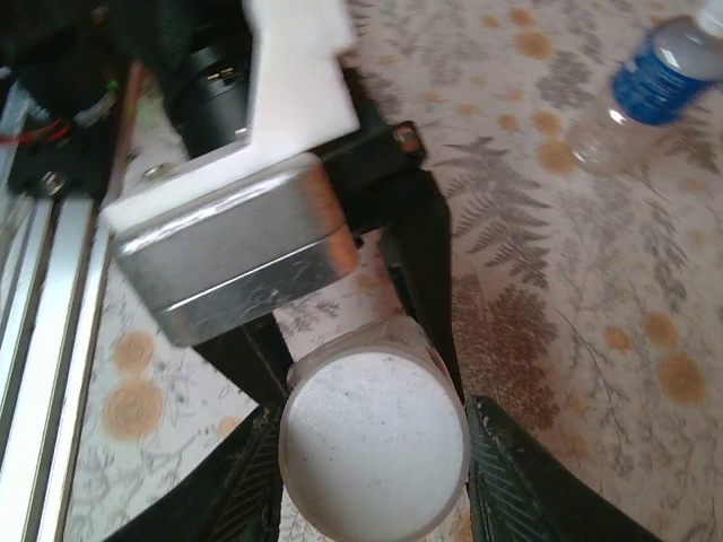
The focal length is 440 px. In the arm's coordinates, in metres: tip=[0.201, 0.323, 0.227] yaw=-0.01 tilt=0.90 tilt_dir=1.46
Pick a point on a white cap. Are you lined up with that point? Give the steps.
White cap: at (373, 443)
Spot straight below the gripper: (372, 422)
Gap right in the image ~ -0.001 m
Gap up in the image ~ -0.004 m
Image right, in the arm's axes = (cos(yaw), sin(yaw)) = (cos(-0.01), sin(-0.01)) = (1.000, -0.010)
Image up, in the arm's axes = (-sin(yaw), cos(yaw)) = (0.010, 1.000)
Move = gap right * image right + gap up * image up = -0.001 * (1.000, -0.010) + (-0.004) * (0.010, 1.000) = (-0.001, -0.004) m
Target = tip + move = (0.201, 0.323) + (-0.001, -0.004) = (0.200, 0.319) m
Length of the move = sqrt((-0.001)**2 + (-0.004)**2) = 0.004 m
Lined up (within 0.02 m)? 0.004 < 0.02, so yes
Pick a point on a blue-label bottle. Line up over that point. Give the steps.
Blue-label bottle: at (655, 85)
Spot straight below the gripper: (372, 422)
Gap right in the image ~ 0.224 m
Gap up in the image ~ 0.241 m
Image right, in the arm's axes = (cos(yaw), sin(yaw)) = (cos(-0.01), sin(-0.01)) = (1.000, -0.010)
Image up, in the arm's axes = (-sin(yaw), cos(yaw)) = (0.010, 1.000)
Move = gap right * image right + gap up * image up = 0.224 * (1.000, -0.010) + 0.241 * (0.010, 1.000) = (0.226, 0.239) m
Target = tip + move = (0.201, 0.323) + (0.226, 0.239) = (0.427, 0.562) m
Length of the move = sqrt(0.226**2 + 0.239**2) = 0.329 m
Already lined up (within 0.02 m)? 0.329 >= 0.02, so no
